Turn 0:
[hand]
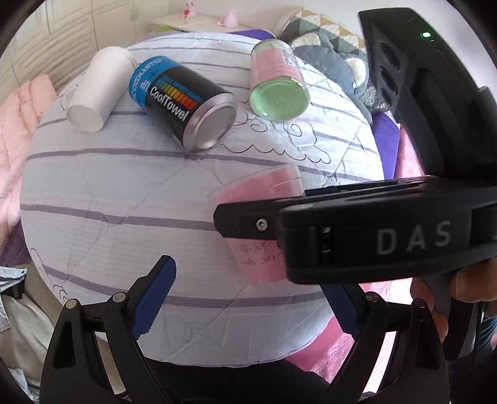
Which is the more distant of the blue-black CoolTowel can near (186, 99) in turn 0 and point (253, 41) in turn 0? Point (253, 41) in turn 0.
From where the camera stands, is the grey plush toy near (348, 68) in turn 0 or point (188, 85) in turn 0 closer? Point (188, 85) in turn 0.
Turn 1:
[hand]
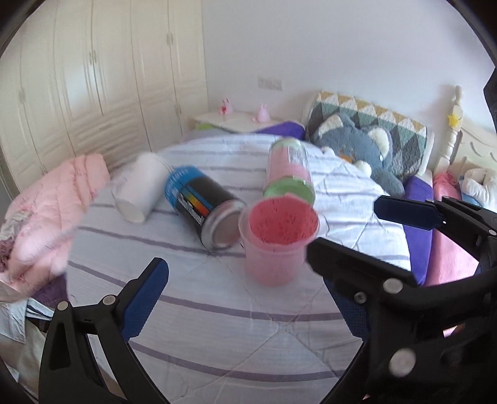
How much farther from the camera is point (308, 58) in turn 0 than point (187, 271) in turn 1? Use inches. 16.8 in.
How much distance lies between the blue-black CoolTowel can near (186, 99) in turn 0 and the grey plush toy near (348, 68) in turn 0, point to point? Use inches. Around 32.7 in.
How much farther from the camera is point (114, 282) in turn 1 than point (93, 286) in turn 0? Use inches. 2.6 in.
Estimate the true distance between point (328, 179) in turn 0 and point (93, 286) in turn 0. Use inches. Around 10.0 in.
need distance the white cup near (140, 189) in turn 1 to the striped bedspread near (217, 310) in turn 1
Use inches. Around 7.4 in.
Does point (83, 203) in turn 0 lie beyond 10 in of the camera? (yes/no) No.
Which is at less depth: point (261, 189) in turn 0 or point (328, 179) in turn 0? Point (261, 189) in turn 0.
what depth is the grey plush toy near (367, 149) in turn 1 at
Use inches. Around 27.0 in.
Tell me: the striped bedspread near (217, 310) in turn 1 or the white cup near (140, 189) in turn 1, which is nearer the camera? The striped bedspread.
